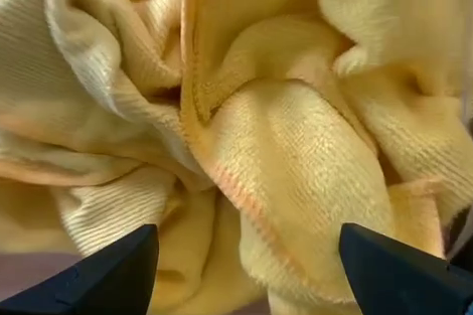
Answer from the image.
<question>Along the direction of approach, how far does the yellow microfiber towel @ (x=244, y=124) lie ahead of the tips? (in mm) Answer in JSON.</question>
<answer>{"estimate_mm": 20}</answer>
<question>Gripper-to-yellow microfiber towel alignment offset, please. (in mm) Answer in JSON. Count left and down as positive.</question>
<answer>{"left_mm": 3, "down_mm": -34}</answer>
